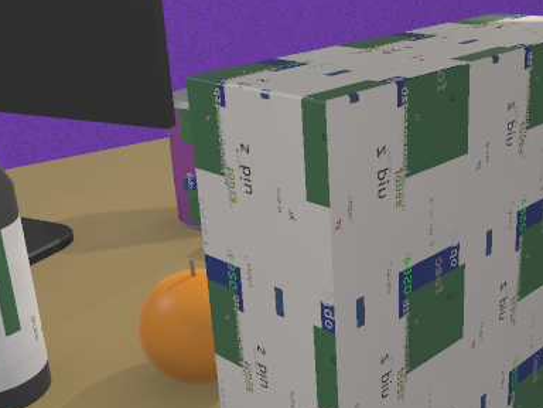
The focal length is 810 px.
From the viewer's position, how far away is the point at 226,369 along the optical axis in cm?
27.1

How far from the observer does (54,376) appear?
19.09 inches

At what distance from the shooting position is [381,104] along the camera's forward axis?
8.48 inches

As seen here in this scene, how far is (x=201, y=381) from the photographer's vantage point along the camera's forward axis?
1.472ft

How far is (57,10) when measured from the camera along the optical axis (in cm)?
50.6

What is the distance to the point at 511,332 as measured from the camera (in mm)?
294

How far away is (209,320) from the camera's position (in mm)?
433

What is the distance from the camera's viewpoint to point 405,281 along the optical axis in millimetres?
240
